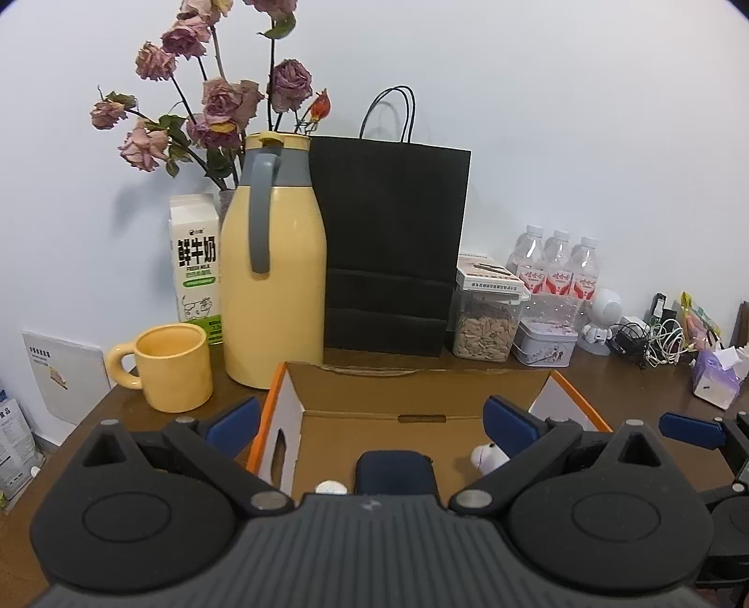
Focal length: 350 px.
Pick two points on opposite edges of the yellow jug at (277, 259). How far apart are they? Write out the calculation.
Physical size ~ 12.6 cm
Edges: (221, 259), (326, 260)
Apparent size = sqrt((326 - 221)**2 + (260 - 259)**2) = 105 px
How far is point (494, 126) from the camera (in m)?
0.54
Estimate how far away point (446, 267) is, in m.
0.51
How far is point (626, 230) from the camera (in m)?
0.59
